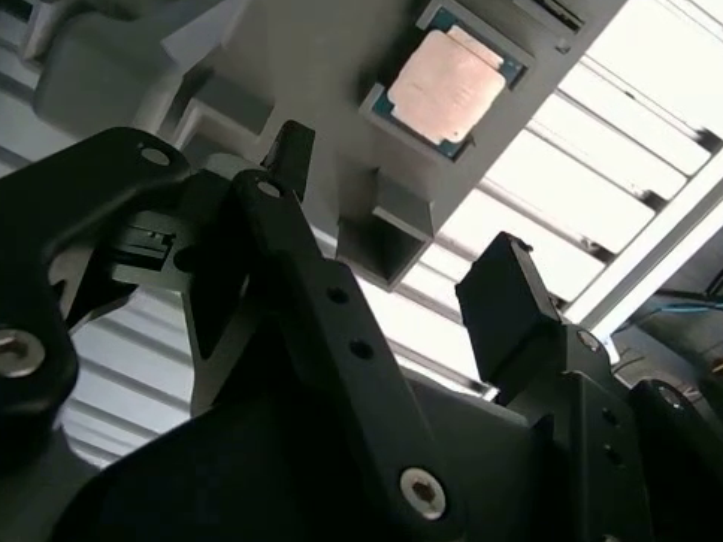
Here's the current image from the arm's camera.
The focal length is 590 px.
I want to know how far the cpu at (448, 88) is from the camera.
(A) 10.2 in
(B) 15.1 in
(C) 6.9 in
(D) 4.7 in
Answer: A
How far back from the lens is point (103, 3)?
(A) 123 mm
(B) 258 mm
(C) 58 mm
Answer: B
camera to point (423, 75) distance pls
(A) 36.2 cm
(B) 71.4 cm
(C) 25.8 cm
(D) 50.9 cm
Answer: C
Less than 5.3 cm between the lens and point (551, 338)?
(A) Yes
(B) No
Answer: B
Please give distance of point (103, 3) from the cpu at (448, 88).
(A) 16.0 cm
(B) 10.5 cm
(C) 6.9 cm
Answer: A
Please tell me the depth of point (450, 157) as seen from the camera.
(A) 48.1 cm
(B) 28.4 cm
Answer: B
